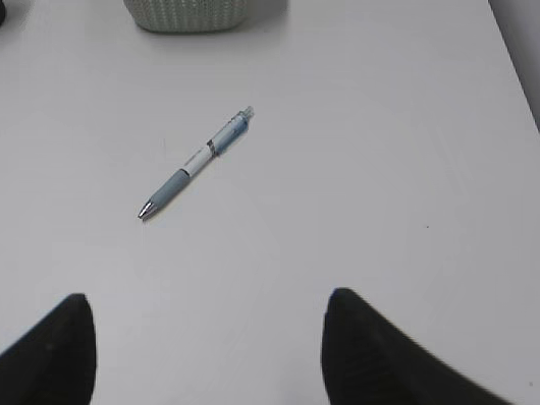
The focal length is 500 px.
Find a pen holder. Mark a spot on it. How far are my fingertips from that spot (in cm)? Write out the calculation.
Where the fingertips would meet: pixel (212, 330), depth ≈ 12.1 cm
Pen holder: pixel (157, 15), depth ≈ 47.8 cm
Ahead = object depth − fingertip depth = 47.8 − 12.1 = 35.7 cm
Right of the fingertips ≈ -5.6 cm
Down from the fingertips ≈ -22.5 cm
Distance = √(ahead² + right² + down²) = √(35.7² + (-5.6)² + (-22.5)²) = 42.6 cm
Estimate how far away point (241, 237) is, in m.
0.380
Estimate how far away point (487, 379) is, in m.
0.324
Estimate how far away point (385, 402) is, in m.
0.086
